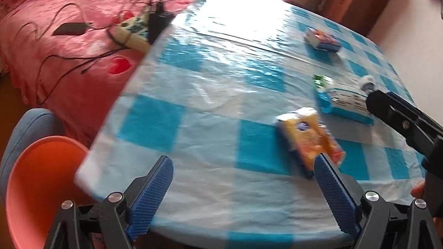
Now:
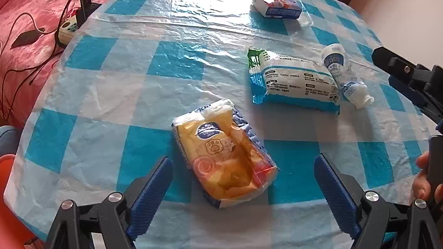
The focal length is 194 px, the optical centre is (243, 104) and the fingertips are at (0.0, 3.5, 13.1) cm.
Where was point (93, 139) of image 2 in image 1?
[208, 127]
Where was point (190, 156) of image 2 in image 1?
[295, 141]
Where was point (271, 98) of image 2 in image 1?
[334, 110]
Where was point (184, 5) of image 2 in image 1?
[254, 31]
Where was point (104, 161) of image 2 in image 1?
[220, 144]
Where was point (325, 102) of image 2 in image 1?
[365, 117]
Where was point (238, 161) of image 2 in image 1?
[322, 146]
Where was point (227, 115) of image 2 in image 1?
[313, 117]
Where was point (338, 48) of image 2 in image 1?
[371, 78]
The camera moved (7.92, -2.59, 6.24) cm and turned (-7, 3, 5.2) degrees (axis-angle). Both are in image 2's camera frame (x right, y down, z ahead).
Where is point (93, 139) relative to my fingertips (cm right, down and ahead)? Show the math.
Same point in image 1: (208, 127)
Lens distortion: too large to triangulate
Depth by eye ≈ 12.1 cm
Right of the camera ≈ -12.2 cm
Down from the camera ≈ 2.9 cm
Offset = (right, down, depth) − fingertips = (-12.2, 2.9, 12.1) − (0.0, 3.5, 13.1) = (-12.2, -0.6, -1.0) cm
Between the fingers? no
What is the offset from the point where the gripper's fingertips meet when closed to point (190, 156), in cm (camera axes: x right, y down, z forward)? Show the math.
Same point in image 1: (295, 141)
Lens distortion: small
Corrected for the turn = (295, 141) rotated by (7, -3, -5.2) degrees = (286, 112)
Parallax in x = 286 − 190 = 96 px
Pixels from centre = 286 − 243 = 43 px
Depth = (focal length × move right − pixels from centre × move ahead) ÷ parallax = (194 × 7.92 − 43 × 6.24) ÷ 96 = (1536.48 − 268.32) ÷ 96 = 1268.16 ÷ 96 = 13.2 cm
Right of the camera ≈ -3.8 cm
Down from the camera ≈ 3.7 cm
Offset = (right, down, depth) − fingertips = (-3.8, 3.7, 13.2) − (0.0, 3.5, 13.1) = (-3.8, 0.2, 0.1) cm
Between the fingers? maybe
